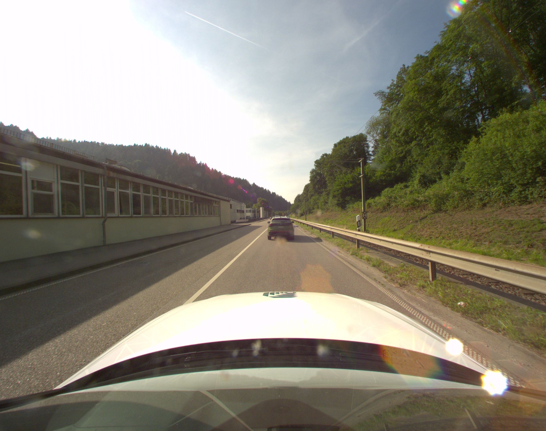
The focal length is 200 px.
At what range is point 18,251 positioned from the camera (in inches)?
278

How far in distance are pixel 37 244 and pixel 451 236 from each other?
20887 mm

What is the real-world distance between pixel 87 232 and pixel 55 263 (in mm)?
3998

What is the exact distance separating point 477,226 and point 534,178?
150 inches

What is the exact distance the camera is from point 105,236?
10.4 metres

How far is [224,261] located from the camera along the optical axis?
6972 millimetres

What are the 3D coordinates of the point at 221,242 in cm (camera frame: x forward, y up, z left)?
(1208, -164, 324)

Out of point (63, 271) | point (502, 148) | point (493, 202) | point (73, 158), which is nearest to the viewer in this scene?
point (63, 271)

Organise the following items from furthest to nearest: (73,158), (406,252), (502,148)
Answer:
(502,148) → (73,158) → (406,252)

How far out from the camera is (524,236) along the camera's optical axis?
9.64m

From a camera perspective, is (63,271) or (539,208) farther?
(539,208)

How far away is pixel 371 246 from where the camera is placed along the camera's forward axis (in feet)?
32.2

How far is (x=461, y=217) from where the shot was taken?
14.7 meters

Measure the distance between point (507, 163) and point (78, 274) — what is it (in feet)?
71.4

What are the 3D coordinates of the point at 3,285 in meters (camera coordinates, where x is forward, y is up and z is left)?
(4.22, -1.46, 5.66)

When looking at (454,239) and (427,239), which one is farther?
(427,239)

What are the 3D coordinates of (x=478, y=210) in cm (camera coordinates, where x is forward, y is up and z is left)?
(1443, 23, -1421)

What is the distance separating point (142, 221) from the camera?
1345 centimetres

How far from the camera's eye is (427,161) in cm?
3016

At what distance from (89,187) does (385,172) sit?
44.4 metres

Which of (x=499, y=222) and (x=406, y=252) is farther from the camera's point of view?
(x=499, y=222)

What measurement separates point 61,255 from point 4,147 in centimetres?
385

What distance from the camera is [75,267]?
5725 mm
